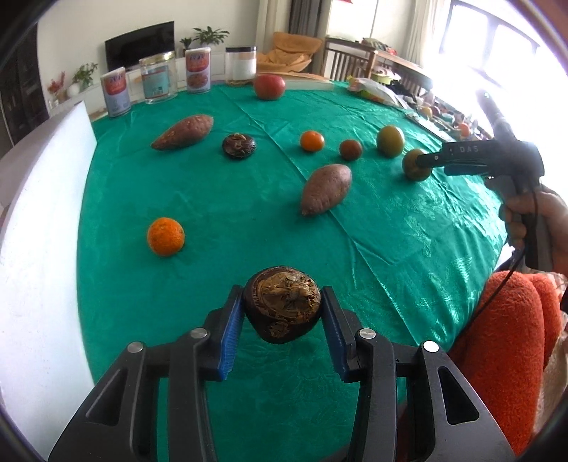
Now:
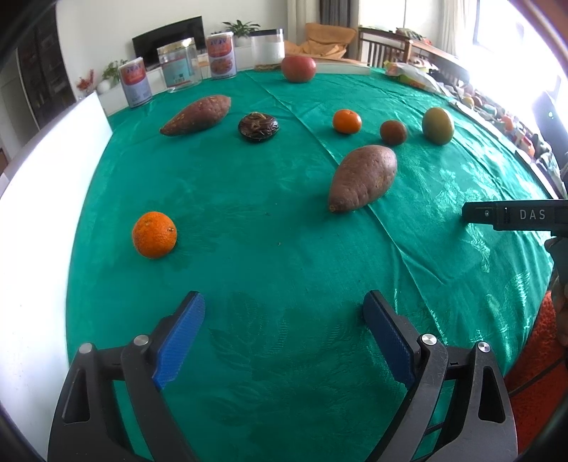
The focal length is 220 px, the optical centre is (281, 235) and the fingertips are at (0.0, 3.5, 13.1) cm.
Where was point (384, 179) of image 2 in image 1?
[342, 190]
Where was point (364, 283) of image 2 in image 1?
[330, 265]
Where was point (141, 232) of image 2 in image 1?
[158, 234]
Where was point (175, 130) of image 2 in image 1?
[165, 145]
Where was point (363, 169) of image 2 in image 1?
[325, 184]
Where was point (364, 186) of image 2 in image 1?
[327, 196]
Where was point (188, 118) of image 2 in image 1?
[177, 135]
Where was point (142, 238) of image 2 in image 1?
[160, 239]
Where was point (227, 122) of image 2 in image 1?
[210, 139]
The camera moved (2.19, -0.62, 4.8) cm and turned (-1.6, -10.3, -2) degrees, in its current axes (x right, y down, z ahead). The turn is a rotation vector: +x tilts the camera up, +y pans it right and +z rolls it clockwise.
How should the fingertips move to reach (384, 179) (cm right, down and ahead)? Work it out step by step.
In image 1: (342, 190)
Lens distortion: too large to triangulate
Depth ≈ 13.7 cm
Right of the camera ≈ 7.2 cm
Down from the camera ≈ -3.9 cm
From the fingertips = (right, down, depth) - fingertips = (7.2, -3.9, 13.7) - (0.0, 3.5, 13.1) = (7.2, -7.4, 0.6) cm
Is that point where the fingertips would close? no
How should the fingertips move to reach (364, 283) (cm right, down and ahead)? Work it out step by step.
In image 1: (330, 265)
Lens distortion: too large to triangulate
Depth ≈ 12.1 cm
Right of the camera ≈ 4.9 cm
Down from the camera ≈ 2.9 cm
From the fingertips = (right, down, depth) - fingertips = (4.9, 2.9, 12.1) - (0.0, 3.5, 13.1) = (4.9, -0.6, -1.0) cm
Is that point where the fingertips would close? maybe
